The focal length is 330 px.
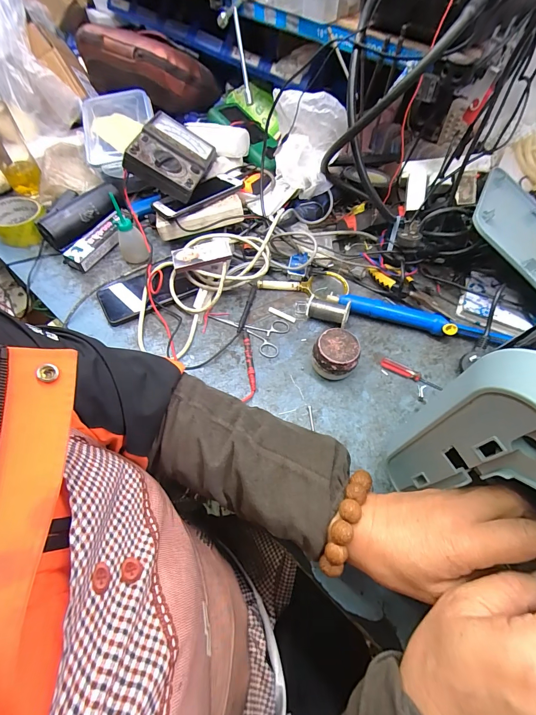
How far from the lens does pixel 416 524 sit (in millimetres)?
253

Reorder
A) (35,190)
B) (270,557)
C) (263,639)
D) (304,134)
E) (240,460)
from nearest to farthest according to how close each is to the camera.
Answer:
(240,460)
(263,639)
(270,557)
(304,134)
(35,190)

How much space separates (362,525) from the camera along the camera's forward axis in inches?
10.74

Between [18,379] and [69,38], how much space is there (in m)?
1.062

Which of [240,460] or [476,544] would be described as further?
[240,460]

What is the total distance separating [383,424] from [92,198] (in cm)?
62.0

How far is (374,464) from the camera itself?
409 millimetres

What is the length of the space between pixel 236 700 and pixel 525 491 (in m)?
0.312

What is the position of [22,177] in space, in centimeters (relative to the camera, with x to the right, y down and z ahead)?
(-46.0, -33.6, 61.1)

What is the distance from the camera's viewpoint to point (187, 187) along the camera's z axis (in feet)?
1.717

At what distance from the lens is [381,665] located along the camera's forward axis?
0.736 ft

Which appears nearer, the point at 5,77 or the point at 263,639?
the point at 263,639

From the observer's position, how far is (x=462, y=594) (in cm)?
22.0

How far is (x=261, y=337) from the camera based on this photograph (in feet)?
1.651

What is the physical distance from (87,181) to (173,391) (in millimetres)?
545

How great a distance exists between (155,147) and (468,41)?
45.5cm

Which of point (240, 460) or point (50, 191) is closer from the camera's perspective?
point (240, 460)

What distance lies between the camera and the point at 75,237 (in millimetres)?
559

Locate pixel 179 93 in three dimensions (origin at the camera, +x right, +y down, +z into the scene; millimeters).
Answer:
(-179, -533, 659)

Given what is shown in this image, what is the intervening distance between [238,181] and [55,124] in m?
0.398

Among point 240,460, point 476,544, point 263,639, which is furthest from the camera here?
point 263,639

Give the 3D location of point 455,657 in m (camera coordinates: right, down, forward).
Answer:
(0.110, 0.176, 0.191)

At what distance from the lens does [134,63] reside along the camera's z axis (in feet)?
1.986
